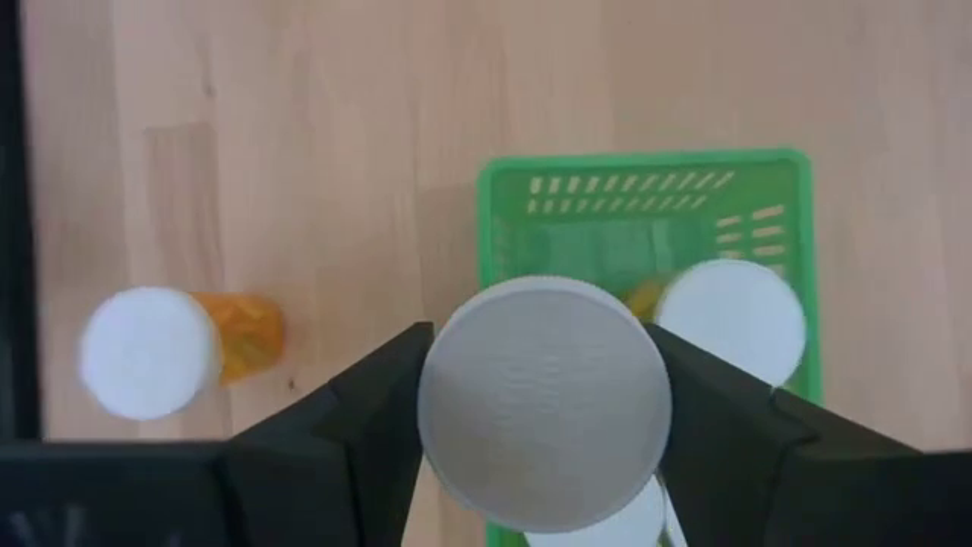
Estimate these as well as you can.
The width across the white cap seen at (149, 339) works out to 5 cm.
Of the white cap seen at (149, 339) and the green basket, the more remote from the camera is the green basket.
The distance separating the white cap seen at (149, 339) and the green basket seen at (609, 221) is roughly 18 cm.
